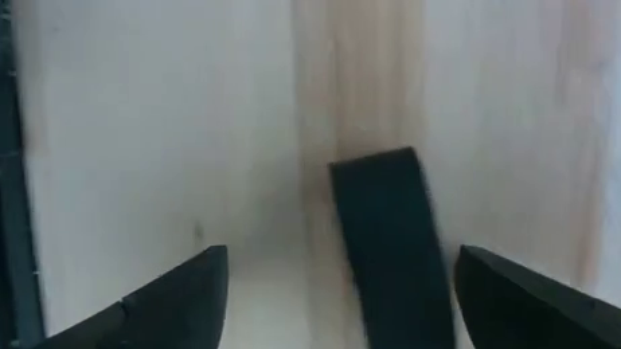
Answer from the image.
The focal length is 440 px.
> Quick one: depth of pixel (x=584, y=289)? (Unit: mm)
102 mm
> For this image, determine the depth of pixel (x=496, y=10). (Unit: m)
0.096 m
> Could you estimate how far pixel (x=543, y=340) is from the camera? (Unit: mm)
73 mm
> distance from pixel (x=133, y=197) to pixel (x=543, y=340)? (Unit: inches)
3.6 in
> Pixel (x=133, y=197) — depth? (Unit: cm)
10.6 cm
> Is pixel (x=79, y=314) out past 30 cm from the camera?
no
